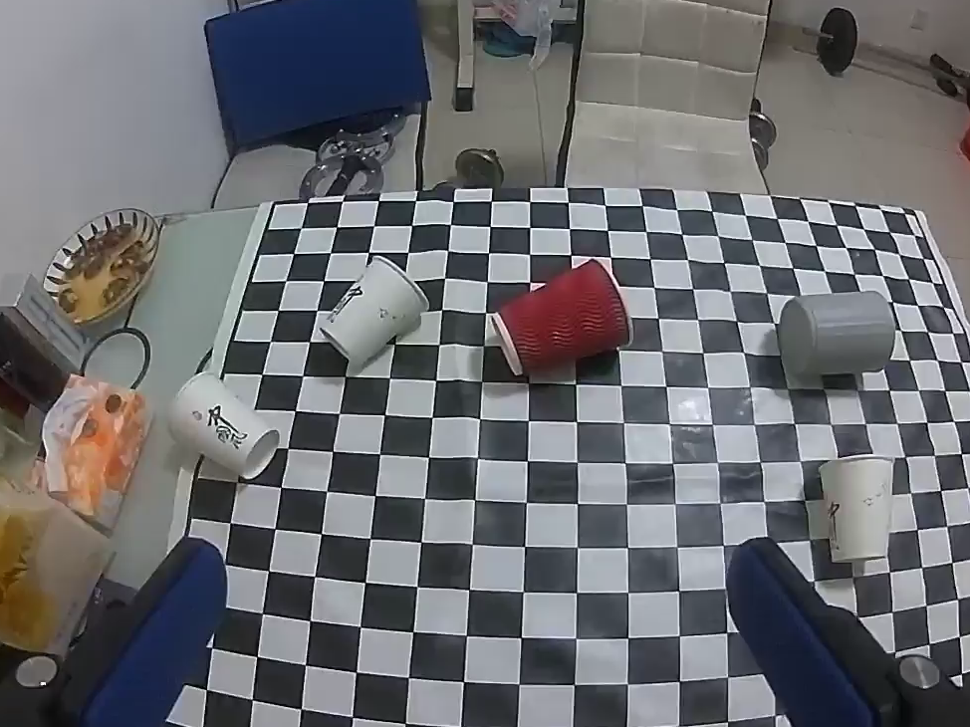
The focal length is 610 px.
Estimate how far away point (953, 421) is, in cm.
52.2
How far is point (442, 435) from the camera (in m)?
0.552
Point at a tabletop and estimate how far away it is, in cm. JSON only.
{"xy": [570, 663], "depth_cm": 44.5}
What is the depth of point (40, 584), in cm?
39.4
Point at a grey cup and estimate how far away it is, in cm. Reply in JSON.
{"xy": [839, 335], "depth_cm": 50.4}
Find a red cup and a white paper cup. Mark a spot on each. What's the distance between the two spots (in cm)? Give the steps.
Red cup: at (562, 317), depth ≈ 53.0 cm
White paper cup: at (372, 312), depth ≈ 55.6 cm
Offset in the image plane ≈ 16.9 cm
Depth offset = 55.6 − 53.0 = 2.6 cm
Straight-line distance = √(offset in the image plane² + depth offset²) = √(16.9² + 2.6²) = 17.1 cm
